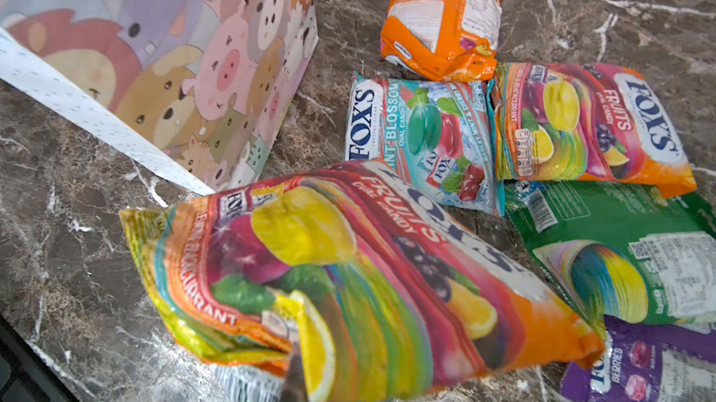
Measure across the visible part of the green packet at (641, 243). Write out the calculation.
True size: about 11.0 cm
Edges: (641, 185), (641, 322)
Size in pixels = 322 - 185 = 137 px
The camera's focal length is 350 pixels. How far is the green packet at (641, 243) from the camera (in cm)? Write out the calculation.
Distance from the camera = focal length * true size / size in pixels = 350 * 11.0 / 137 = 28.1 cm
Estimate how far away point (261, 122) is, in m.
0.322
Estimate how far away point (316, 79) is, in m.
0.394
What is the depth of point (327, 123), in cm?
37.7
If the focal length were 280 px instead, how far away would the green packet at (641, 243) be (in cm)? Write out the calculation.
Distance from the camera = focal length * true size / size in pixels = 280 * 11.0 / 137 = 22.5 cm
